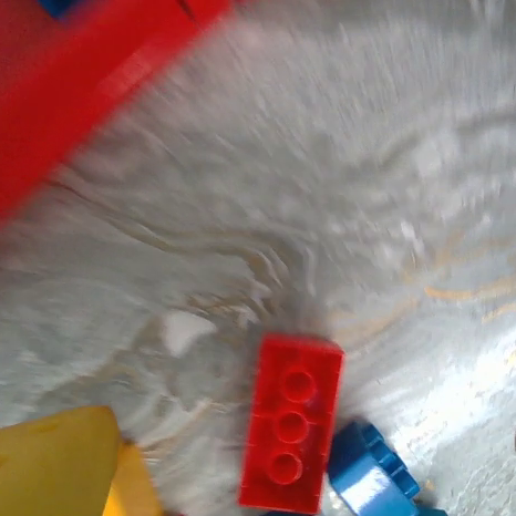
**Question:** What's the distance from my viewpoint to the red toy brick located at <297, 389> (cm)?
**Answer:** 16.4 cm

